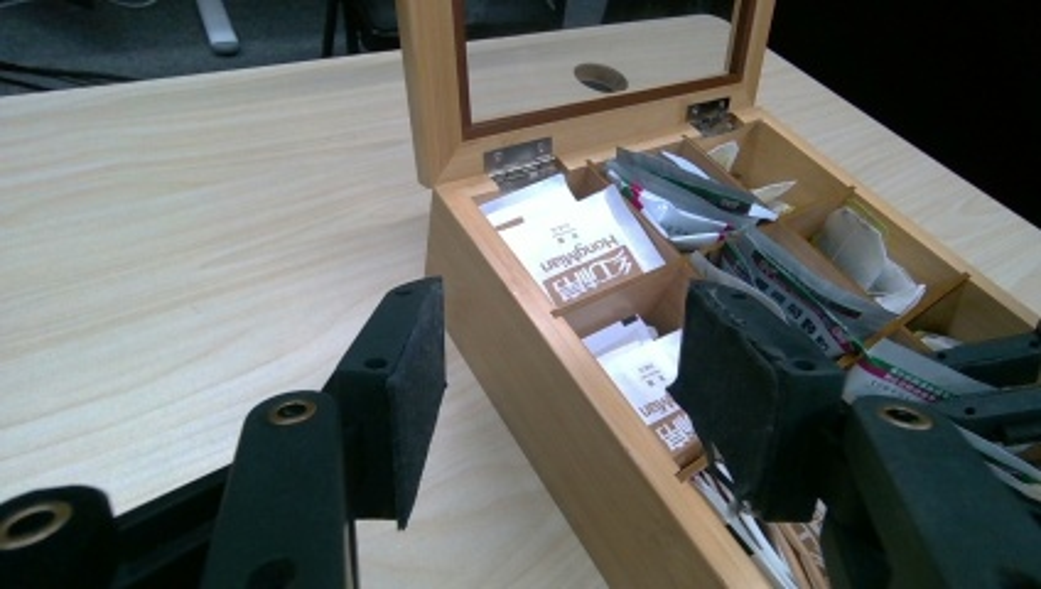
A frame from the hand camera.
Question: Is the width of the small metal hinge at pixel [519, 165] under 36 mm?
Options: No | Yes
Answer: Yes

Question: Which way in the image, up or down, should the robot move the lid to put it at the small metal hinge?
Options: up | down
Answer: down

